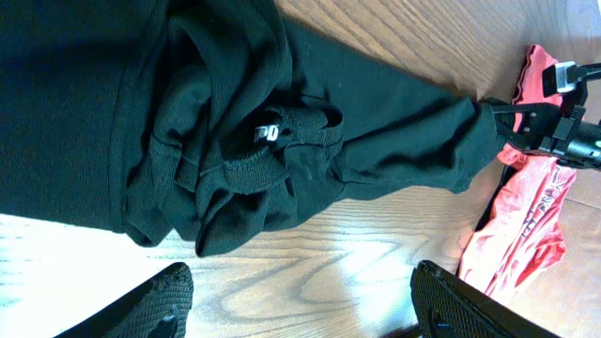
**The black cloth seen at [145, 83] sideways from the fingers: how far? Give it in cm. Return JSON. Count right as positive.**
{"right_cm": -8.5}

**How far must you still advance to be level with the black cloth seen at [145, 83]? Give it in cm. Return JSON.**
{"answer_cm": 9.8}

